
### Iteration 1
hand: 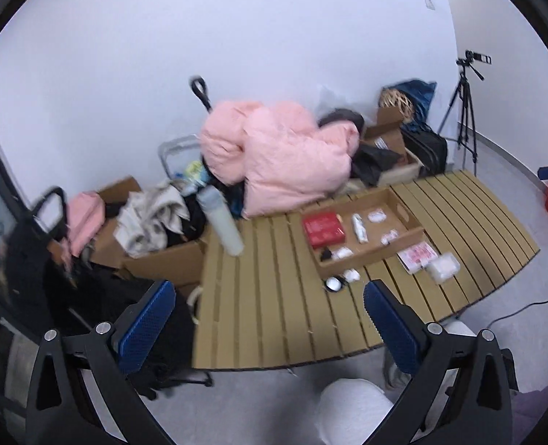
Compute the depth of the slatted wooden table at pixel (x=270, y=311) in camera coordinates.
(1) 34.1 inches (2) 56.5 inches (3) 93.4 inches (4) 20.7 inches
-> 4
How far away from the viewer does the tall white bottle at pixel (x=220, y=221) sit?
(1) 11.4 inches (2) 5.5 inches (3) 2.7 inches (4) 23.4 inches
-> 4
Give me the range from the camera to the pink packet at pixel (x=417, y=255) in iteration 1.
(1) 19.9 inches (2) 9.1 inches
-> 1

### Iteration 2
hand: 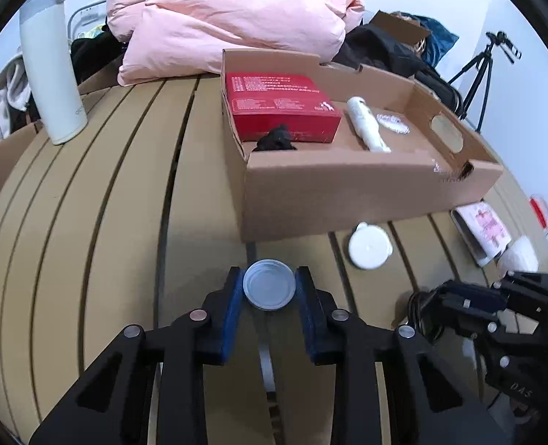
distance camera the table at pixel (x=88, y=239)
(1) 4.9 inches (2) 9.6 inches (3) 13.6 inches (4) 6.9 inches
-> 1

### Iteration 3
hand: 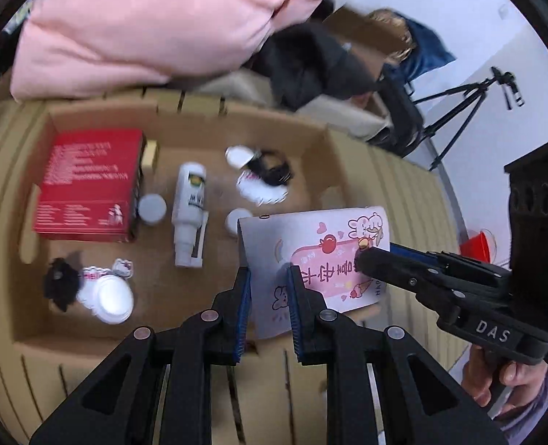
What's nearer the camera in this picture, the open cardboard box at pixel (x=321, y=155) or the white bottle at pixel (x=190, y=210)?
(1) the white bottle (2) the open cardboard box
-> 1
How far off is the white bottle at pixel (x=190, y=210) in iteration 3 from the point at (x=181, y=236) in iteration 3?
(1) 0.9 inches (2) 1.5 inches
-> 1

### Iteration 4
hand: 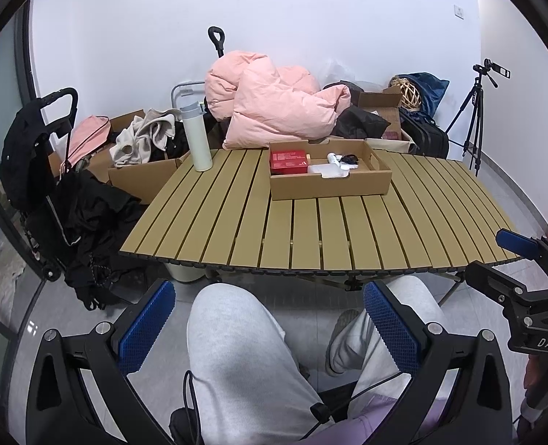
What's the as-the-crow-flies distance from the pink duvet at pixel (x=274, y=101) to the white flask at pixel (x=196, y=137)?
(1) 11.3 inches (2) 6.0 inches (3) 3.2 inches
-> 1
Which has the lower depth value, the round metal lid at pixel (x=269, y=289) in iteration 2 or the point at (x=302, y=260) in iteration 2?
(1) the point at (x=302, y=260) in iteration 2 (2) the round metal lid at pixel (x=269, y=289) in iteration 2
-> 2
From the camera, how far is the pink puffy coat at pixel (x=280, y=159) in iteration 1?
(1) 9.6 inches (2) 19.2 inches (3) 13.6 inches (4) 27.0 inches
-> 4
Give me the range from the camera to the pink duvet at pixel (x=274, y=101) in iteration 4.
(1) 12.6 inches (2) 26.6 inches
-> 2
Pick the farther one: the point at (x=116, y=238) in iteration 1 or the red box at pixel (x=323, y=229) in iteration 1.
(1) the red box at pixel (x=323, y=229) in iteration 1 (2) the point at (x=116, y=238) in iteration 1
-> 2
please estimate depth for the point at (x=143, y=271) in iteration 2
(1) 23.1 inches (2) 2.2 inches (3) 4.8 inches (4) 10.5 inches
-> 3
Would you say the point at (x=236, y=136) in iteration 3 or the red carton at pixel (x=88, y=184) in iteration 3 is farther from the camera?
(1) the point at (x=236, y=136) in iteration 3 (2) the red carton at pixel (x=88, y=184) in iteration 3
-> 1
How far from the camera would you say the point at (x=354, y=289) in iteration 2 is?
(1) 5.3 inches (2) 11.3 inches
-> 1
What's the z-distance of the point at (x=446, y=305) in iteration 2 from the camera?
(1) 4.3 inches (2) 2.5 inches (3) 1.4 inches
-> 1
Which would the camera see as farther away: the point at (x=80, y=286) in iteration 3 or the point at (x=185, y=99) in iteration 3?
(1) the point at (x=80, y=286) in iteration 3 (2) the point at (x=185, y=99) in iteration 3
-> 2
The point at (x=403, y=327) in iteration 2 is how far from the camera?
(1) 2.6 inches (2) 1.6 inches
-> 1
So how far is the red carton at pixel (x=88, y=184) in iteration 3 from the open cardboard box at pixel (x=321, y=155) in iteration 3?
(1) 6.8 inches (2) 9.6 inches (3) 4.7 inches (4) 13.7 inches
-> 2
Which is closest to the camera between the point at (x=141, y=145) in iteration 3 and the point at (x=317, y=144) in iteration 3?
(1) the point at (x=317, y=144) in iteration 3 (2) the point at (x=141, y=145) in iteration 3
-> 2
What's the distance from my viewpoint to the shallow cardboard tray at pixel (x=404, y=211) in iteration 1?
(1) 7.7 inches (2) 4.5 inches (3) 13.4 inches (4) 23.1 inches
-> 4
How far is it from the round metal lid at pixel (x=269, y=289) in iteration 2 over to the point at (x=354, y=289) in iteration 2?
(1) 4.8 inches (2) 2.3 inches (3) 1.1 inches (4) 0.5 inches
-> 2
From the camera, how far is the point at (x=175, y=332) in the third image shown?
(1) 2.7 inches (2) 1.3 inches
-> 1
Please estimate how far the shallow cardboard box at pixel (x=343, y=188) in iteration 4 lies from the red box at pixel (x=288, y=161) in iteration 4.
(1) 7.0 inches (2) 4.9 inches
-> 1
